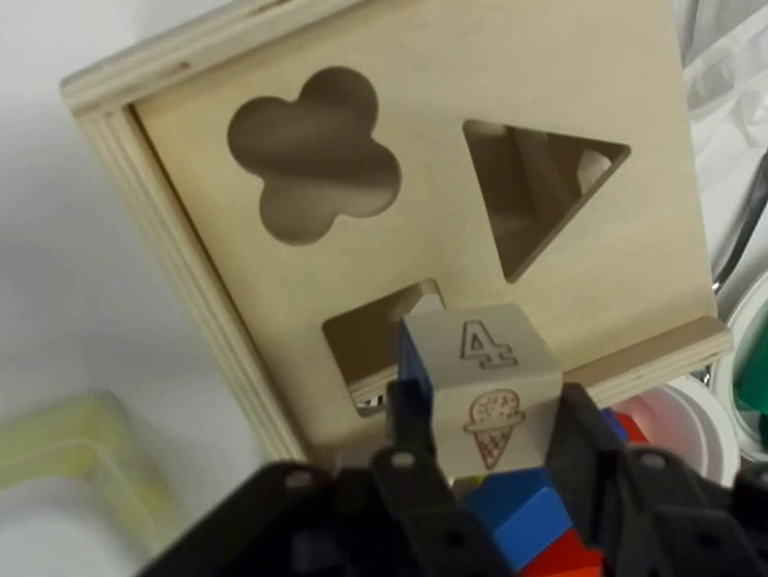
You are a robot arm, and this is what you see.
Operator: Where would you grab the blue block @ (515, 501), its right or left side, to pull it out toward the nearest side edge of the image?
Robot: Right.
Operator: With image rows numbered from the top starting at zero, is the row number of the blue block @ (515, 501) smaller than that of the wooden block @ (476, 356)?
Robot: No.
